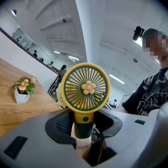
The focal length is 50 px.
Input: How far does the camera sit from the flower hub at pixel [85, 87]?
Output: Around 8 centimeters.
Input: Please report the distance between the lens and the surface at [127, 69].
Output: Around 230 centimeters.
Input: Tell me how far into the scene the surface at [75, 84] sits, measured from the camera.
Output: Around 8 centimeters.
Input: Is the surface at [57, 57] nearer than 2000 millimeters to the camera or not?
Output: No.
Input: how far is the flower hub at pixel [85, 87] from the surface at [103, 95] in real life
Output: Around 4 centimeters.
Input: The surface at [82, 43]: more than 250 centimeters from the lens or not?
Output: No.
